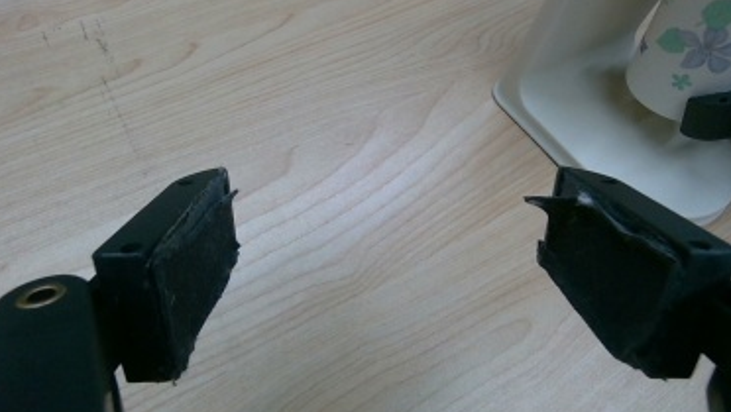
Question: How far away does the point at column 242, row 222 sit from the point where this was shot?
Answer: Around 0.197m.

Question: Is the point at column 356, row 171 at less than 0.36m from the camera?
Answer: Yes.

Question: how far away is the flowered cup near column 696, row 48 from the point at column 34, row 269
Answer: Around 0.295m.

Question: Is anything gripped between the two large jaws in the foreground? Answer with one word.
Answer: No

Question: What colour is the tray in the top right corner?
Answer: White

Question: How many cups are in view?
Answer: One cup

